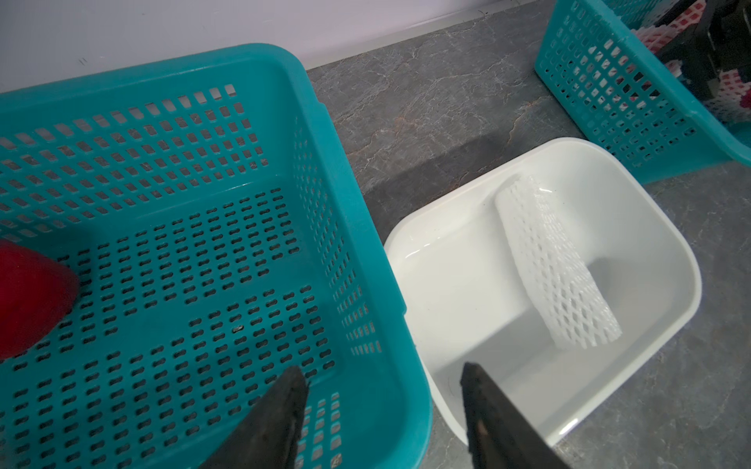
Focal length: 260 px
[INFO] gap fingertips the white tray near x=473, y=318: 17cm
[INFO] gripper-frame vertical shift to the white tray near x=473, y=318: down by 9cm
